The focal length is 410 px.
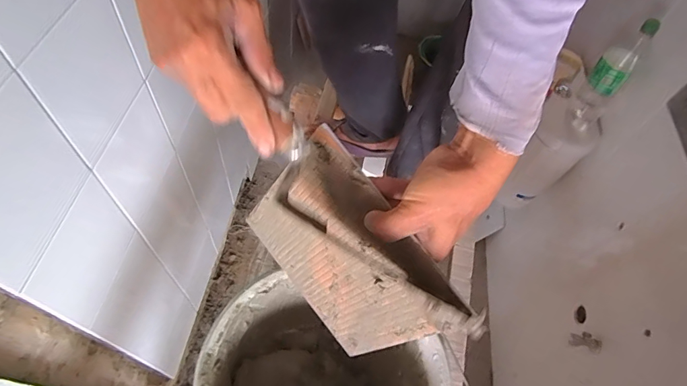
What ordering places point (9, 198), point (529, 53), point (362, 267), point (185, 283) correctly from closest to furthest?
point (529, 53), point (362, 267), point (9, 198), point (185, 283)

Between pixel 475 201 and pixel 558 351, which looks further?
pixel 558 351

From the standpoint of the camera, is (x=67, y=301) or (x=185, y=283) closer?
(x=67, y=301)

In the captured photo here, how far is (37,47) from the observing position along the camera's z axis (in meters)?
0.48

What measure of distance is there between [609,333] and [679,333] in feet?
0.49

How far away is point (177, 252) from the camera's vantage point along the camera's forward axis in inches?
40.93

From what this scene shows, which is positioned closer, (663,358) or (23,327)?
(23,327)

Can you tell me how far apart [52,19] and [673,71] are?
1051 mm

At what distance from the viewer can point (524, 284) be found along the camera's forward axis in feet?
3.82

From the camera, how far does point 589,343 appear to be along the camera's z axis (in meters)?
0.92

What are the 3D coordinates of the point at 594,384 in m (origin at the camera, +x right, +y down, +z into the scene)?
(0.552, 0.423, 0.900)

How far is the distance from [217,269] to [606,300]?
119.6cm

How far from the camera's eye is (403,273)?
13.75 inches

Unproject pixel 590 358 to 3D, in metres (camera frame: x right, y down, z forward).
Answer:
(0.558, 0.374, 0.925)

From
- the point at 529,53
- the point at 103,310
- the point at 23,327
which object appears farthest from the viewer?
the point at 103,310

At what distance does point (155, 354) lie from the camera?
3.311ft

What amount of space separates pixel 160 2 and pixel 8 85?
29.7 centimetres

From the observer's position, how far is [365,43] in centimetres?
60.4

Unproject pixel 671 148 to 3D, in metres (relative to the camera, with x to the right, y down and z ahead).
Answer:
(0.660, -0.090, 0.822)

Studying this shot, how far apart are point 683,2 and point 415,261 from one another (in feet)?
2.93

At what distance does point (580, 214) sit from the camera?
3.437 feet

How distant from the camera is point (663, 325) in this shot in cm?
81.1

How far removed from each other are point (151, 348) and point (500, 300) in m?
0.96
